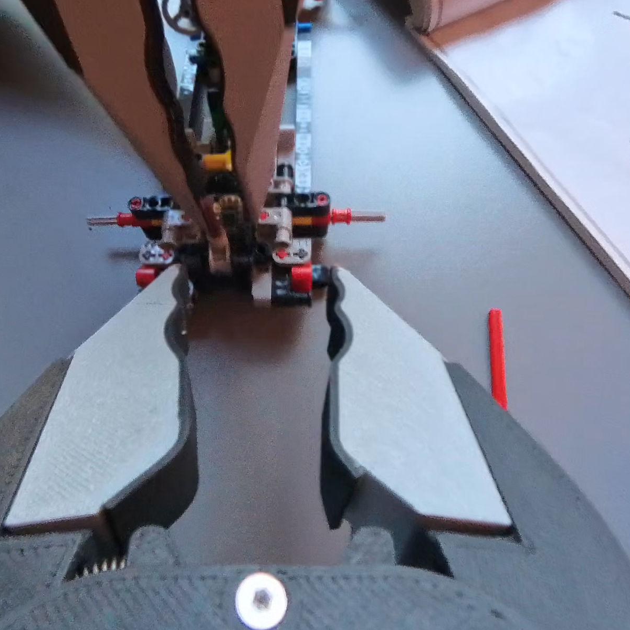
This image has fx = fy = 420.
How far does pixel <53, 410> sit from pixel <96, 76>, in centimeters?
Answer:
10 cm
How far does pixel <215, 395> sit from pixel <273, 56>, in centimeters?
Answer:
12 cm
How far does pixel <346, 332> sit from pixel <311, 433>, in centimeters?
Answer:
8 cm
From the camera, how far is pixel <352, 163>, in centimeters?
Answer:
22 cm
